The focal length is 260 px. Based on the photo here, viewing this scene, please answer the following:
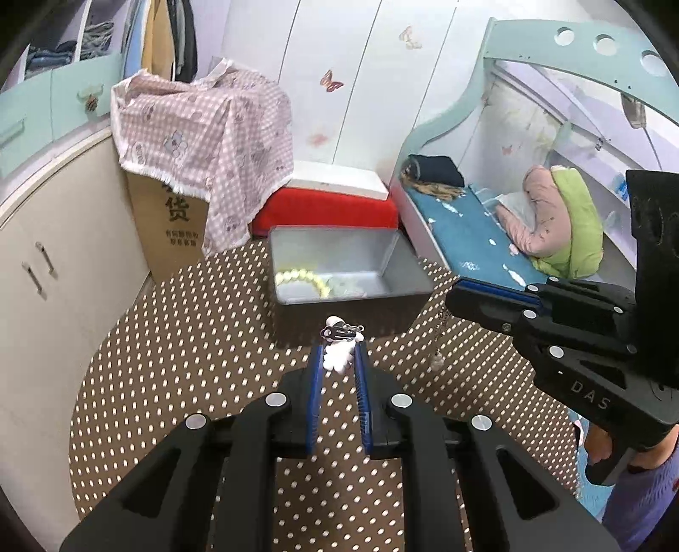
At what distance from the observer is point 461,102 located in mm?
1147

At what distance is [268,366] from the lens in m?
0.219

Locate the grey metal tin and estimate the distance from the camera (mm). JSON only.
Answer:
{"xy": [382, 285], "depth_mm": 320}

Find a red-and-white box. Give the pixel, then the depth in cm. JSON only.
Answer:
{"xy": [326, 204], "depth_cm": 126.7}

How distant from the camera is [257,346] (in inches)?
9.07

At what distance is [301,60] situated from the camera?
0.985 meters

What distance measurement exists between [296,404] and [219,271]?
24.2 cm

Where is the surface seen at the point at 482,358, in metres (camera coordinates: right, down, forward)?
(0.169, 0.088, 0.272)

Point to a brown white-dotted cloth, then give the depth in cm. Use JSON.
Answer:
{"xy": [178, 339], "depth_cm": 21.2}

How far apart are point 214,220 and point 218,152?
0.200 m

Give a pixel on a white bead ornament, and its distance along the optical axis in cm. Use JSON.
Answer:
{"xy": [337, 359], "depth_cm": 12.5}

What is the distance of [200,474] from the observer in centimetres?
4.9

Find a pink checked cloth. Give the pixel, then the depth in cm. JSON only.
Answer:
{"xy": [203, 140], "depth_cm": 58.6}

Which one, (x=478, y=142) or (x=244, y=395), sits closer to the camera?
(x=244, y=395)

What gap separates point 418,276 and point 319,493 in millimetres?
216

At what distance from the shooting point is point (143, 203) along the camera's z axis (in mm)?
743

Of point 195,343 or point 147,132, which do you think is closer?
point 195,343

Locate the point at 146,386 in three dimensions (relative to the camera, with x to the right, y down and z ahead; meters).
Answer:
(-0.170, 0.090, 0.171)

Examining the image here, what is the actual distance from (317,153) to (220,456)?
5.155ft

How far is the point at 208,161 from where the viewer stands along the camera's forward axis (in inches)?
25.00

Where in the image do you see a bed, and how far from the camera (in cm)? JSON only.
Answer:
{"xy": [488, 229], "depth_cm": 122.7}

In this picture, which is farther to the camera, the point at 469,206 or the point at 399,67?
the point at 469,206

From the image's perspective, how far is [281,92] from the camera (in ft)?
3.061
